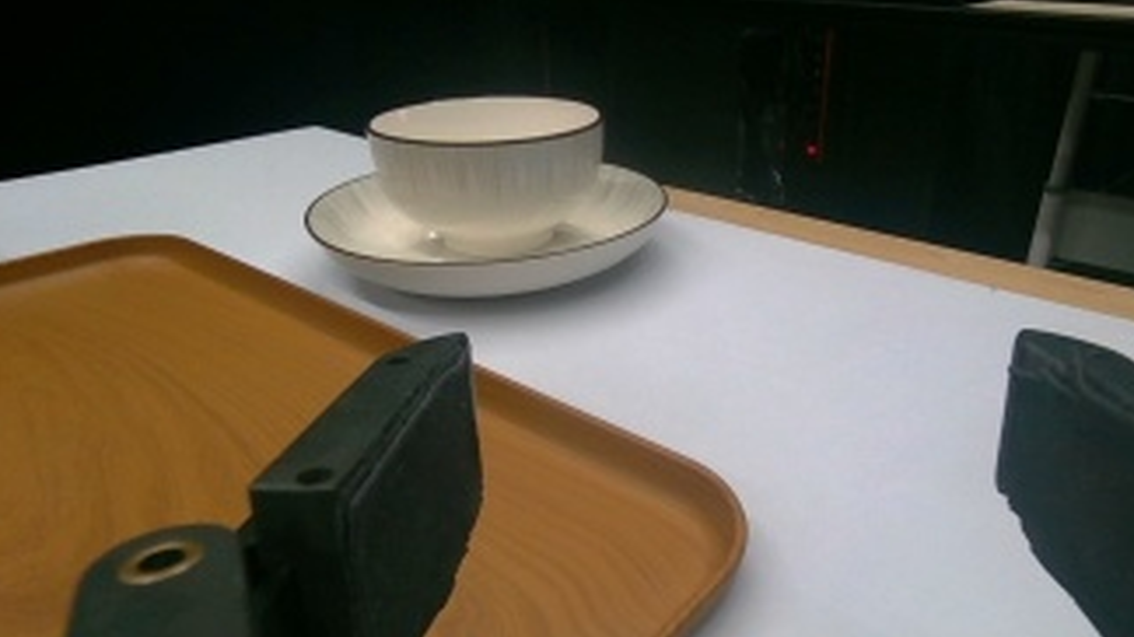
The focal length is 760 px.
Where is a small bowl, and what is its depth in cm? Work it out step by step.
Pixel: (488, 162)
Edges: (379, 176), (596, 176)
Apparent span = 596 - 379 = 217 px
True span ~ 10.1 cm
Depth = focal length * true span / apparent span = 760 * 10.1 / 217 = 35.4 cm
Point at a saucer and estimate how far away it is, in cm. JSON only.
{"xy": [575, 253], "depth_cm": 33.3}
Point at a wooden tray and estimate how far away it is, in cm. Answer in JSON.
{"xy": [141, 362], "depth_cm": 29.3}
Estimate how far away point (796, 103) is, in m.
1.764
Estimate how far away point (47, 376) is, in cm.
28.3
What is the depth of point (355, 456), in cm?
6.7
